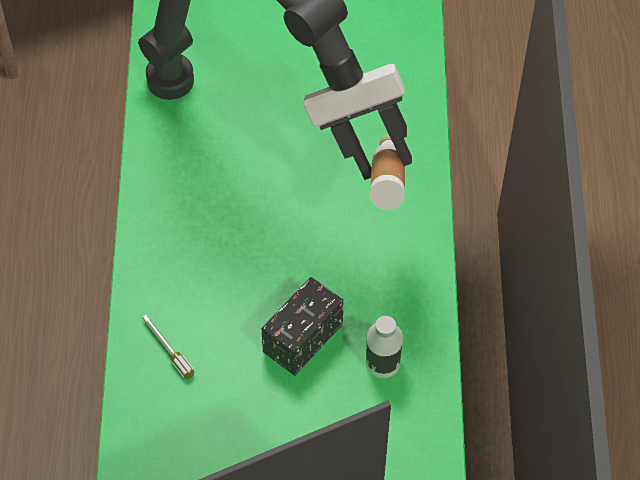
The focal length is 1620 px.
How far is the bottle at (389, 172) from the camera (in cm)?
235.6
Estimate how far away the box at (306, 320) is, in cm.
251.0
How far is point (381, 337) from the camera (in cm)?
240.2
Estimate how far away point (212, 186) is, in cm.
266.9
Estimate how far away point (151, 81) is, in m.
2.739
